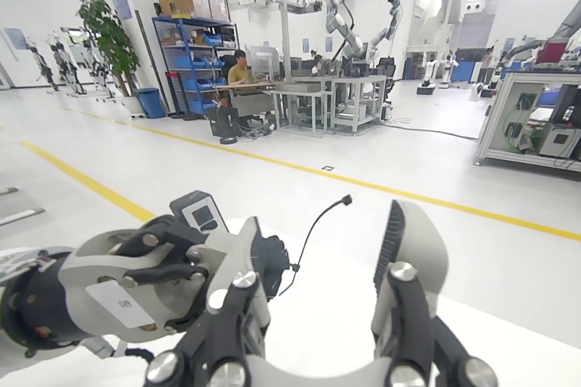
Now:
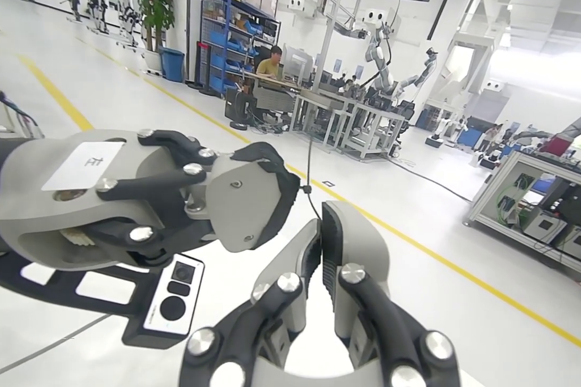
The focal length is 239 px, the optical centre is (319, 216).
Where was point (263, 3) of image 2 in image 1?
[213, 12]
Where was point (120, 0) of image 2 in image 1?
[85, 57]
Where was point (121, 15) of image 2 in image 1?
[91, 71]
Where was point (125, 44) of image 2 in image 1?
[104, 98]
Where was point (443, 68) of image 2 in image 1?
[414, 8]
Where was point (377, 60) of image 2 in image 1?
[339, 28]
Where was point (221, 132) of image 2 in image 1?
[214, 152]
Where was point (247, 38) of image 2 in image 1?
[209, 52]
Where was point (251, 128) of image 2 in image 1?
[241, 138]
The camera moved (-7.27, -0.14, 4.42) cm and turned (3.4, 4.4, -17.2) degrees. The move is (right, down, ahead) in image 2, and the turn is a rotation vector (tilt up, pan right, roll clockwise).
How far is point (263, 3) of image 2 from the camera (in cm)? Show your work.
Same point in image 1: (213, 12)
Lens distortion: small
With the camera's turn undone = (213, 12) rotated by (-3.4, -4.4, 17.2) degrees = (259, 6)
Disparity in x = 259 − 263 = -4 px, too small to triangulate
Depth by eye ≈ 426.3 cm
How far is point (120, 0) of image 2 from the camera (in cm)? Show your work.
Same point in image 1: (85, 57)
Lens distortion: small
With the camera's turn undone = (85, 57) rotated by (-3.4, -4.4, 17.2) degrees = (118, 1)
Disparity in x = 118 − 120 = -2 px, too small to triangulate
Depth by eye ≈ 474.4 cm
